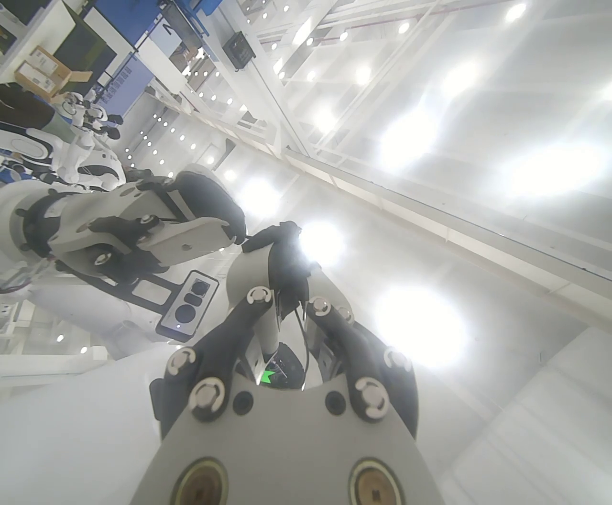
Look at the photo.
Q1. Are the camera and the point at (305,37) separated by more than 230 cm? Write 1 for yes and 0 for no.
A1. 1

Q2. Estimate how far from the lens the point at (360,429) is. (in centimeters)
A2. 5.7 cm

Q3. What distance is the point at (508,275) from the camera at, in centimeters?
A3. 277.9 cm

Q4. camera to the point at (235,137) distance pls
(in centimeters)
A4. 641.4 cm

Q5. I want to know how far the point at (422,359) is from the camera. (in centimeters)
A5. 307.5 cm

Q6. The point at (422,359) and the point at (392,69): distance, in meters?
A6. 5.101 m

